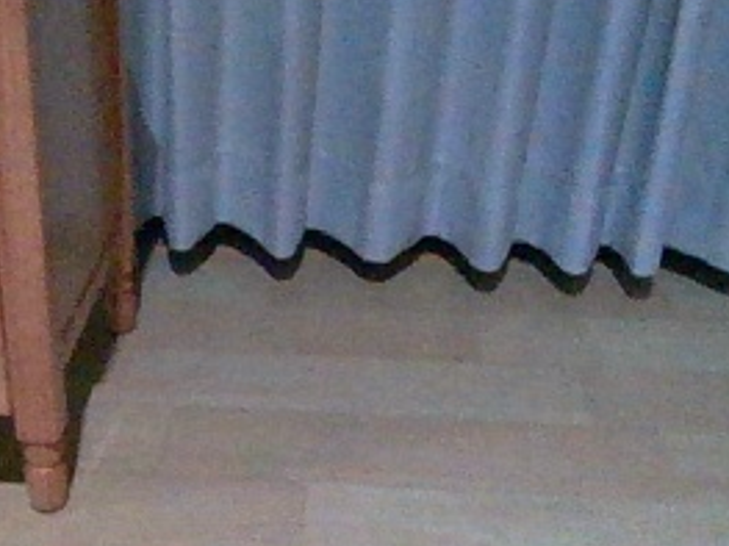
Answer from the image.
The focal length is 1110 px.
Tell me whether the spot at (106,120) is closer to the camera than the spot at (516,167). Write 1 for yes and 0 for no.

1

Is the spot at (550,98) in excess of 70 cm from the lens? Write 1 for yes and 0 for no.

1

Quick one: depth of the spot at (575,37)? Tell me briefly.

From the lens, the spot at (575,37) is about 124 cm away.

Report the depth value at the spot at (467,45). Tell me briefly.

Seen from the camera, the spot at (467,45) lies at a depth of 124 cm.

